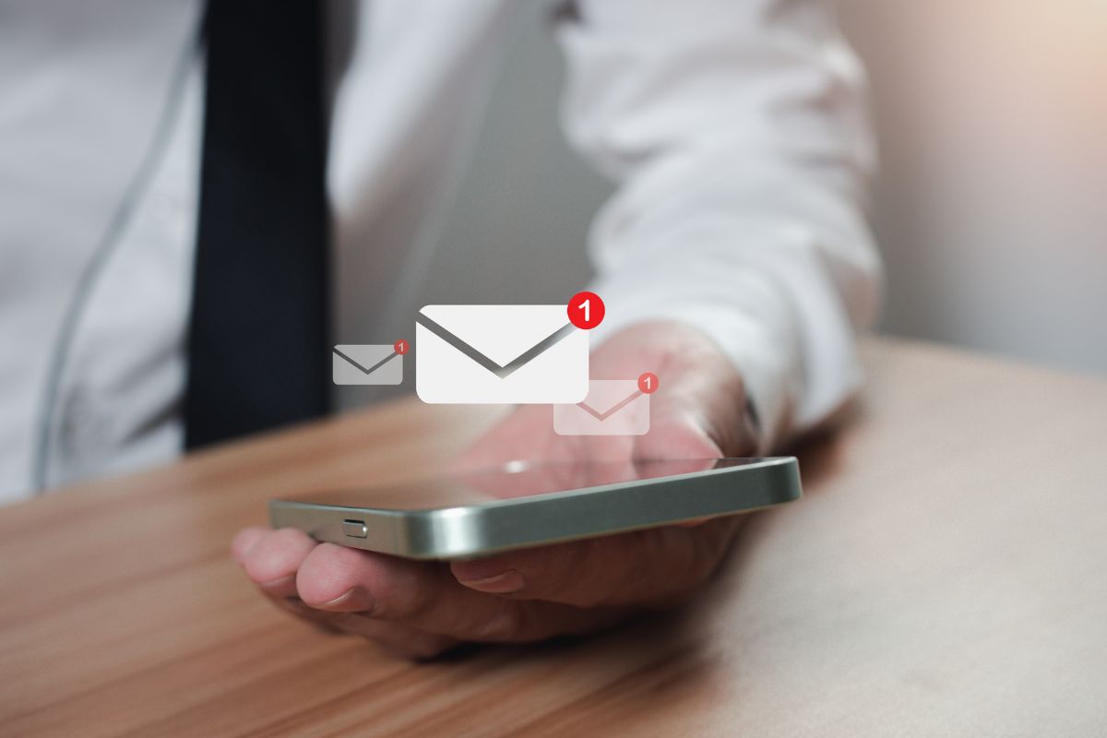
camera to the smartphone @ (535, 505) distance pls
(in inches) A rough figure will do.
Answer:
14 in
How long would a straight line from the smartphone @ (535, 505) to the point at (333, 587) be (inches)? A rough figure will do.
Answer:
3 in
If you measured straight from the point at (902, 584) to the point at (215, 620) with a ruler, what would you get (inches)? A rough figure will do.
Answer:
8 in
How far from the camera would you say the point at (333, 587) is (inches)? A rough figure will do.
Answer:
16 in
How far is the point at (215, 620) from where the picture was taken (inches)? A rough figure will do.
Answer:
19 in
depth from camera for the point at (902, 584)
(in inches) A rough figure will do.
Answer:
19 in
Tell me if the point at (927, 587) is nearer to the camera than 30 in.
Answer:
yes
